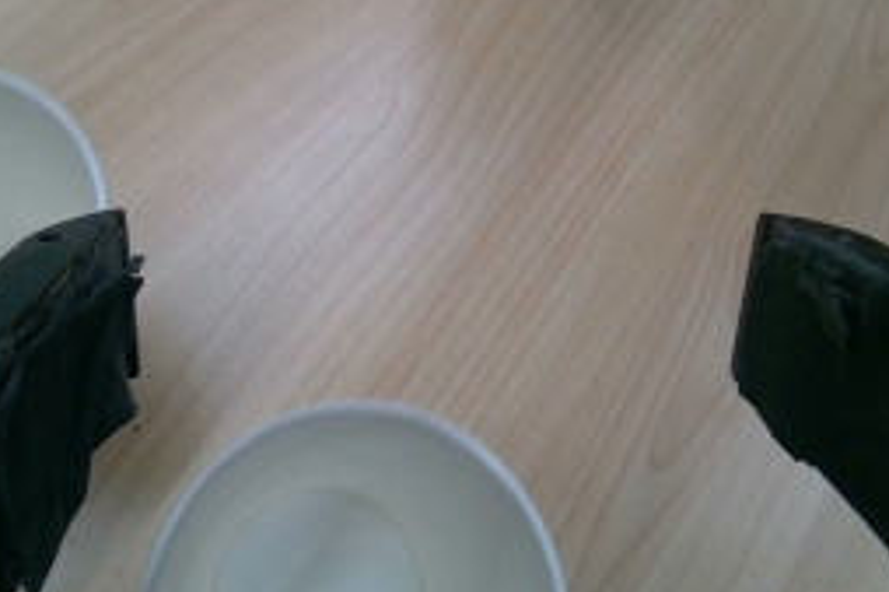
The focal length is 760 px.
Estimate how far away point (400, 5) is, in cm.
26.9
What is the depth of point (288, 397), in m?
0.21
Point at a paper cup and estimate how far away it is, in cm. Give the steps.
Position in the image: (351, 548)
Endpoints: (166, 532), (544, 532)
Size in pixels = 544 - 166 = 378 px
Real size ≈ 10.0 cm
Depth = focal length × real size / size in pixels = 760 × 10.0 / 378 = 20.1 cm
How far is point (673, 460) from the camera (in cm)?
21.9
